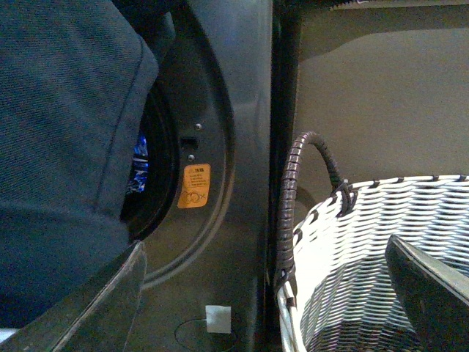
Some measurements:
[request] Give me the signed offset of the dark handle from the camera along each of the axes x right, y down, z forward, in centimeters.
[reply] (4.0, 1.3, 20.0)
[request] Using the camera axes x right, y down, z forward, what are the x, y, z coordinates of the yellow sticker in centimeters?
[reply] (-4.9, 0.9, 35.5)
